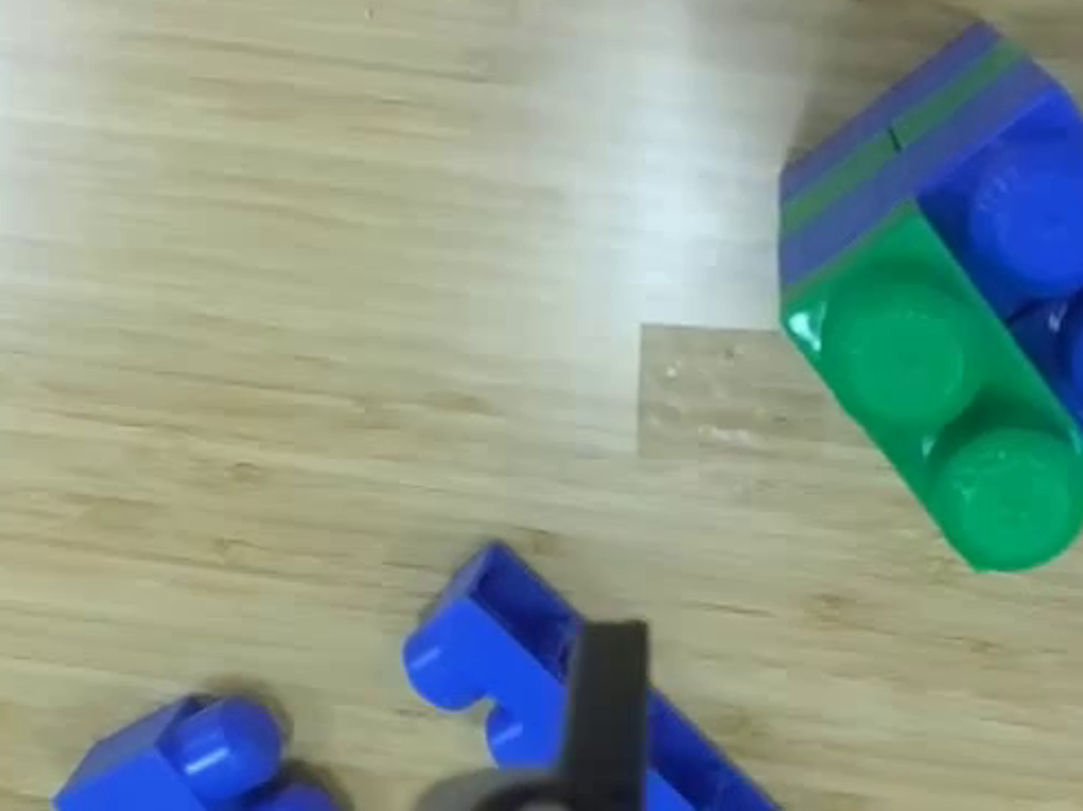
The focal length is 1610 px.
If rows were numbered upward starting from the bottom edge, which of the large blue block at [174, 779] or the green block at [897, 332] would be in a higher-numbered row?
Options: the large blue block | the green block
Answer: the green block
Judging sizes from this photo as if everything were the same distance away, would you overestimate or underestimate the size of the green block at [897, 332] relative to the large blue block at [174, 779]?
Options: underestimate | overestimate
Answer: overestimate
To widen the gap between the green block at [897, 332] and the large blue block at [174, 779] by moving only the large blue block at [174, 779], should it be shoved right or left in the image?
Options: right | left
Answer: left
If I drag the green block at [897, 332] straight away from the large blue block at [174, 779], which way does it move in the image, right or left?
Options: right | left
Answer: right
Suppose a cable pulls the large blue block at [174, 779] and the green block at [897, 332] toward the lens at the same speed. Does the large blue block at [174, 779] arrive first?
Options: no | yes
Answer: no
